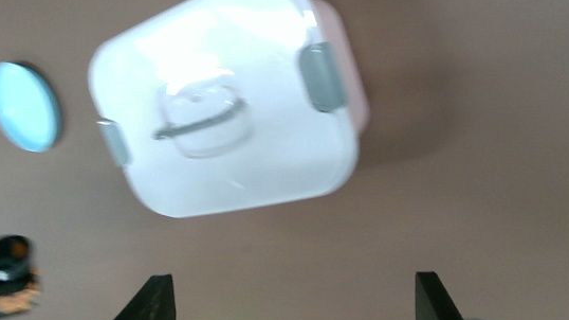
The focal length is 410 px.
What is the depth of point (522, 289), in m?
0.539
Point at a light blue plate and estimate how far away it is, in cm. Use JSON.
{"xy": [21, 101], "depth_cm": 83.9}
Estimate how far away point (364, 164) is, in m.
0.578
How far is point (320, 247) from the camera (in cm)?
65.0
